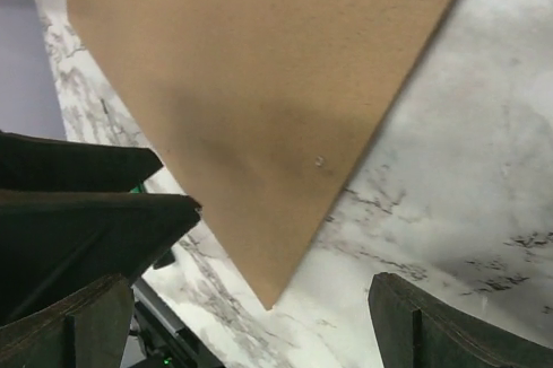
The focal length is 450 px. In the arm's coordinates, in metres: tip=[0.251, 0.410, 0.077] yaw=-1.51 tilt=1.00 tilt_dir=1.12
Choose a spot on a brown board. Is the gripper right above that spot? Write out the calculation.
Brown board: at (259, 66)
Where the gripper would land: (366, 238)
Error right in the image ≈ -0.060 m
Error up in the image ≈ 0.063 m
Image right, in the arm's axes = (cos(yaw), sin(yaw)) = (cos(-1.51), sin(-1.51)) = (0.061, -0.998)
Image up, in the arm's axes = (-sin(yaw), cos(yaw)) = (0.998, 0.061)
Move = error right × image right + error up × image up = -0.060 × (0.061, -0.998) + 0.063 × (0.998, 0.061) = (0.059, 0.064) m
Goal = tip + move = (0.251, 0.410) + (0.059, 0.064) = (0.310, 0.474) m
Distance to move = √(0.059² + 0.064²) = 0.087 m
Lined up (within 0.02 m)? 0.087 ≥ 0.02, so no
